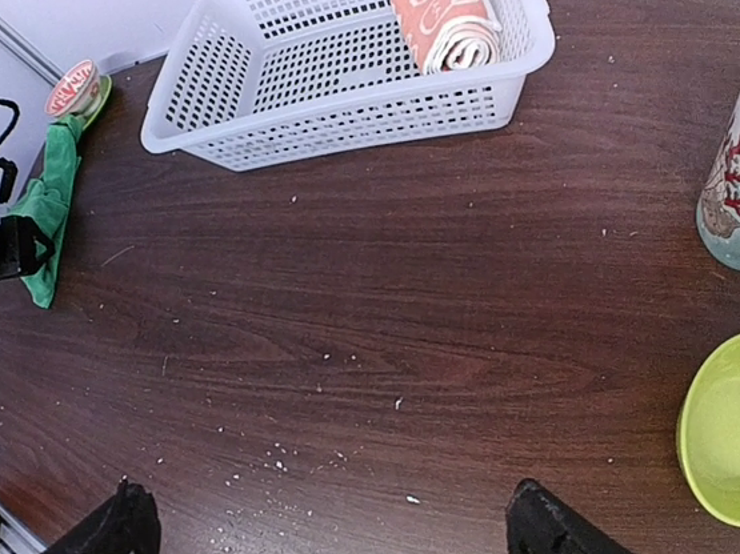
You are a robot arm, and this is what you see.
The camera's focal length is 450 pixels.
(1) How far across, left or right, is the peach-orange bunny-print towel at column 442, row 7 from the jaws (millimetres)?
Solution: Right 101 millimetres.
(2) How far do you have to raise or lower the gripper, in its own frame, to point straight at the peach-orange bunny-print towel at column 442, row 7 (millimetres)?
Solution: Up 163 millimetres.
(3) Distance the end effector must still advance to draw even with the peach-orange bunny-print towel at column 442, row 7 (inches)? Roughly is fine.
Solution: Approximately 13 inches.
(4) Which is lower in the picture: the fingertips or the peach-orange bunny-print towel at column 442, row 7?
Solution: The fingertips.
